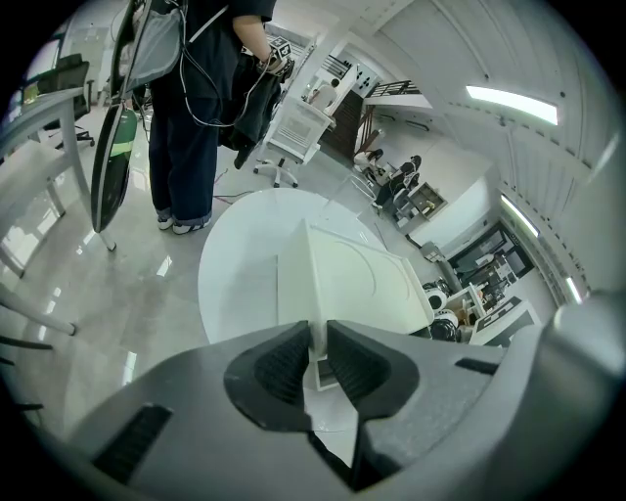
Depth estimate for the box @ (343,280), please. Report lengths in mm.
151 mm
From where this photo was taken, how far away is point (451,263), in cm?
382.4 cm
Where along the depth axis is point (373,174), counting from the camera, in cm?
393.2 cm
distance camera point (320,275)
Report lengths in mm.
141 mm
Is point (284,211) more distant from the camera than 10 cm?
yes
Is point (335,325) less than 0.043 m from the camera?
no
